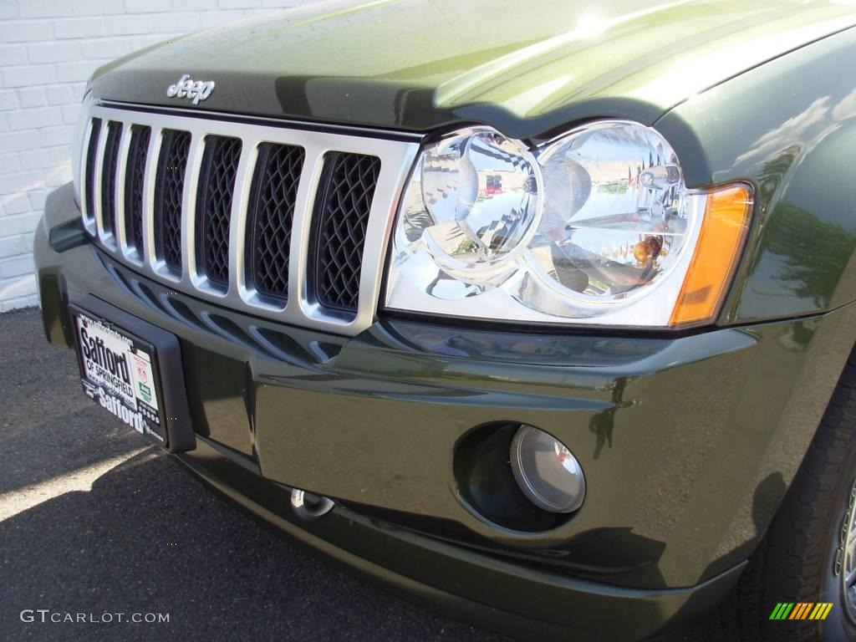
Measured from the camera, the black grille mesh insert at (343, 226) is 161 centimeters away.
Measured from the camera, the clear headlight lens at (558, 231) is 147 centimeters away.
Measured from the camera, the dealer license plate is 186 centimeters away.
